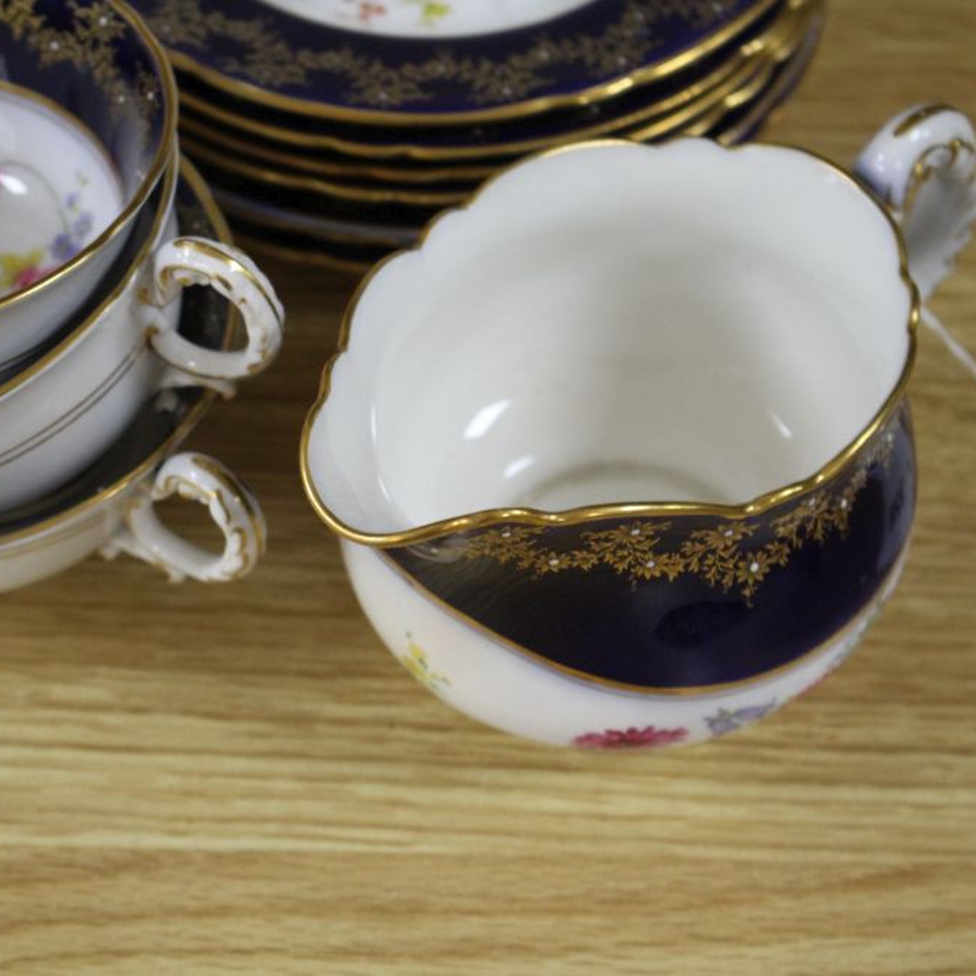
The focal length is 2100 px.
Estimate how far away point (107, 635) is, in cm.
35.0
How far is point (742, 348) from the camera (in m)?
0.36
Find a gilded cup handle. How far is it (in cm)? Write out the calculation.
Location: (928, 185)
Edges: (918, 106), (929, 296)
Size in pixels = √((929 - 918)² + (296 - 106)²) = 190 px
Physical size ≈ 3.0 cm
Depth = focal length · physical size / size in pixels = 2100 · 3.0 / 190 = 33.2 cm
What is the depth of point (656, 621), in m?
0.30
